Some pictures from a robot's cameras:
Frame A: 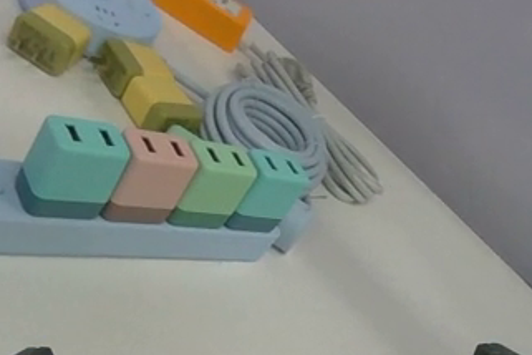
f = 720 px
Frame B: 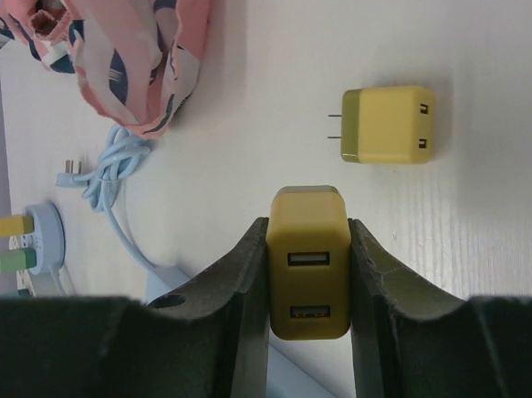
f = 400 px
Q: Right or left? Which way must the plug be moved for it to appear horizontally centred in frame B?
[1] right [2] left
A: 2
